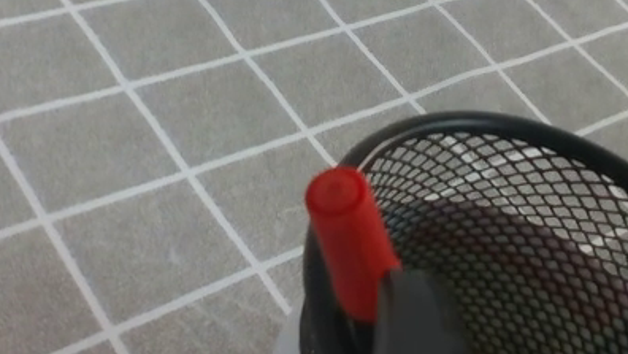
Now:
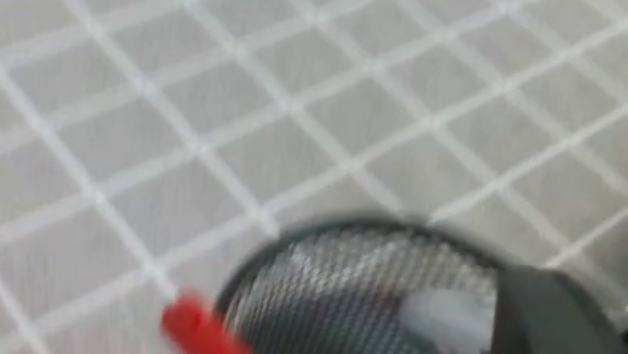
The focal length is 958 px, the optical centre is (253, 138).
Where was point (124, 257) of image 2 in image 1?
[156, 156]
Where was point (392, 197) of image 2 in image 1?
hidden
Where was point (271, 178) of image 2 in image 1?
[323, 97]
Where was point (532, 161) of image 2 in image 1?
[603, 120]
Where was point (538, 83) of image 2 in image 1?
[609, 44]
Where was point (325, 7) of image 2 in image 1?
out of view
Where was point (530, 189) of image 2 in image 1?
hidden
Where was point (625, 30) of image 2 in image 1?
out of view
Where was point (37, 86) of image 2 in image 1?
out of view
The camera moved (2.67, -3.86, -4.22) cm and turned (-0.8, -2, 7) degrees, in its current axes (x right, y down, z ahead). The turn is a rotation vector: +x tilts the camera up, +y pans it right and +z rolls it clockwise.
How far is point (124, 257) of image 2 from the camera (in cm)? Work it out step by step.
In image 1: (156, 156)
Lens distortion: small
With the camera's turn undone = (156, 156) rotated by (0.8, 2, -7) degrees = (192, 152)
Parallax in y = 152 − 257 = -105 px
Pixels from centre = 152 − 138 = 14 px
Depth = (focal length × move down − pixels from centre × move ahead) / parallax = (958 × (-3.86) − 14 × (-4.22)) / (-105) = (-3697.88 − (-59.08)) / (-105) = -3638.8 / (-105) = 34.7 cm
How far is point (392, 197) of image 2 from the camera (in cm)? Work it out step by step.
In image 1: hidden, so can't triangulate
Depth by eye ≈ 37.8 cm
